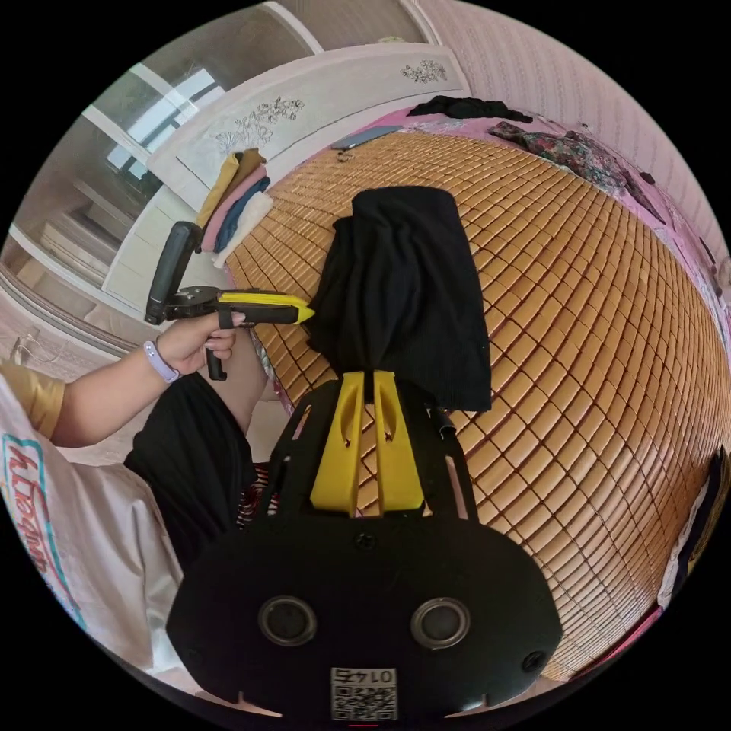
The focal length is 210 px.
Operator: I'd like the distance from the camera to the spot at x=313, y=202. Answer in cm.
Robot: 41.4cm
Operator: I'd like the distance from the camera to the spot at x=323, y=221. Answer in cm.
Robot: 36.1cm
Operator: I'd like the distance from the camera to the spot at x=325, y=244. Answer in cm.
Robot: 33.2cm
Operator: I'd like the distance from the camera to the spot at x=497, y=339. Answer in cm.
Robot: 19.6cm
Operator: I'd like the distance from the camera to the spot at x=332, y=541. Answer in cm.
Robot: 4.3cm
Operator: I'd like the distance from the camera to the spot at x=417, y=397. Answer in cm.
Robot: 9.5cm
